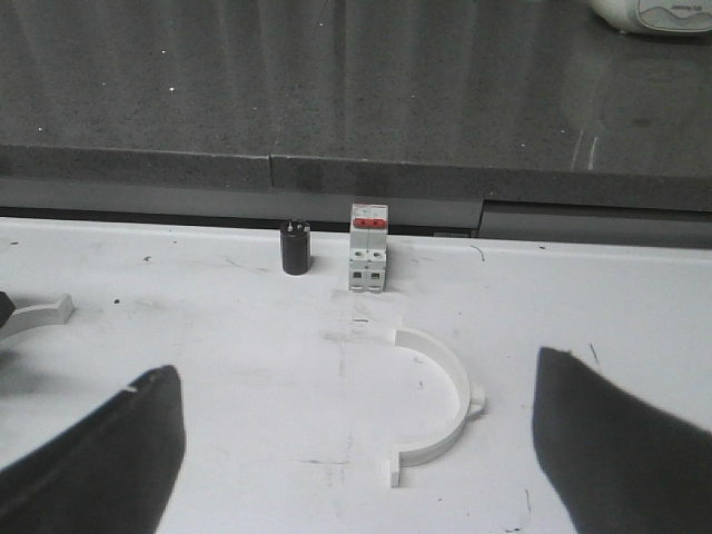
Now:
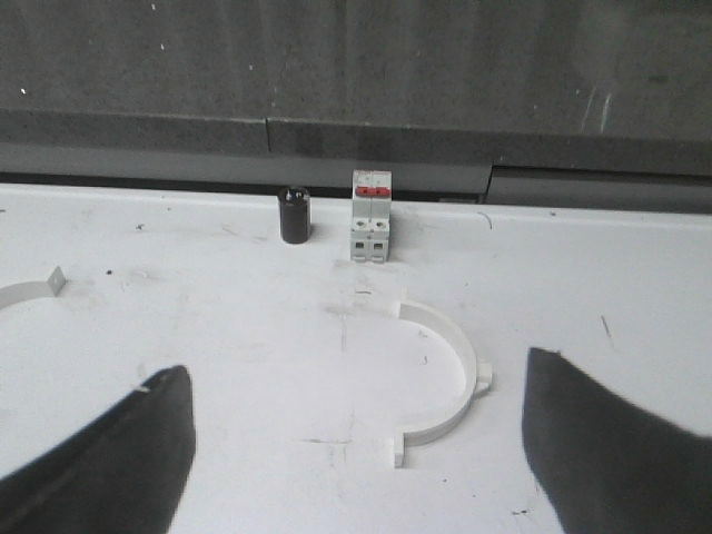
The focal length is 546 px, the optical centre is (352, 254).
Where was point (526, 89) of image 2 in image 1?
[515, 129]
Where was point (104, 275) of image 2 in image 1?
[111, 304]
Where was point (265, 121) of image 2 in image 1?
[268, 158]
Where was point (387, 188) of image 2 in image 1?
[384, 220]
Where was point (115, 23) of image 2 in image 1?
[127, 68]
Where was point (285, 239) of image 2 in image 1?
[286, 270]
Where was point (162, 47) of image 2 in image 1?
[172, 89]
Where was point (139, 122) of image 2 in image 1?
[149, 159]
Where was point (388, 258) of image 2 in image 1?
[385, 288]
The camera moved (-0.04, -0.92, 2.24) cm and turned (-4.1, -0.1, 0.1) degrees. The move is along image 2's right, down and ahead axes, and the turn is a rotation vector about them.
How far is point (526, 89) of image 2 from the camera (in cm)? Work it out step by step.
Same point in image 1: (515, 129)
Lens distortion: small
With the camera's turn undone = (515, 129) rotated by (4.1, 0.1, -0.1) degrees = (519, 87)
Shift in x = 519 − 526 = -7 px, too small to triangulate
Depth by eye ≈ 57.1 cm
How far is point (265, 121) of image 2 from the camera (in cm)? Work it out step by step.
Same point in image 1: (268, 158)
Lens distortion: small
With the camera's turn undone = (268, 158) rotated by (4.1, 0.1, -0.1) degrees = (267, 117)
Shift in y = 117 − 121 = -4 px, too small to triangulate
Depth by eye ≈ 52.0 cm
